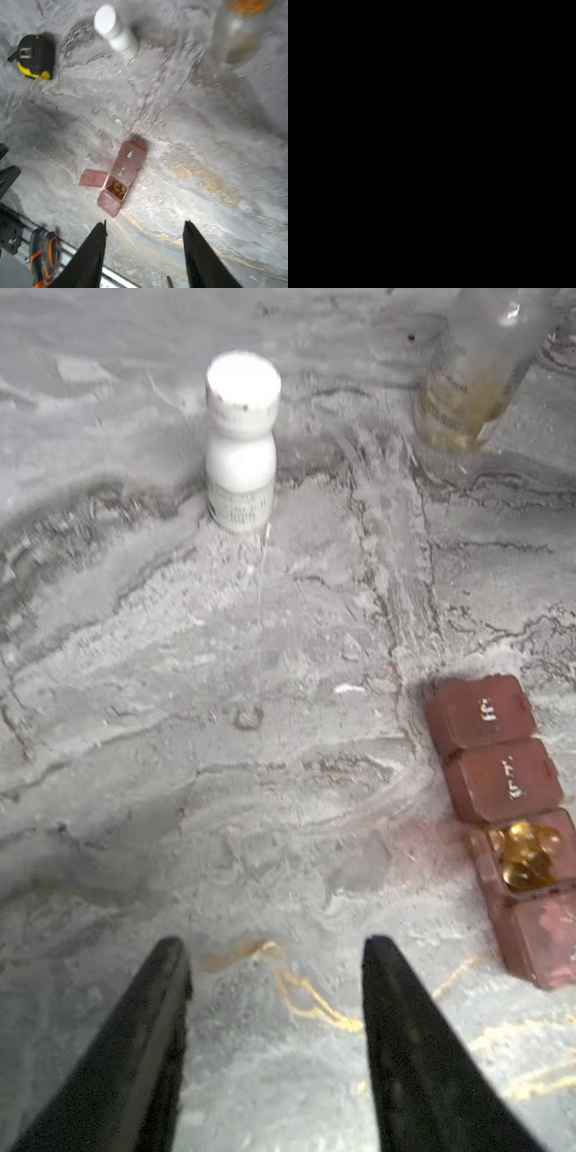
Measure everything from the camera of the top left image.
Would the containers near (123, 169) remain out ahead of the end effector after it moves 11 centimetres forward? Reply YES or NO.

YES

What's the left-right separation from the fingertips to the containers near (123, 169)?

3.0 centimetres to the left

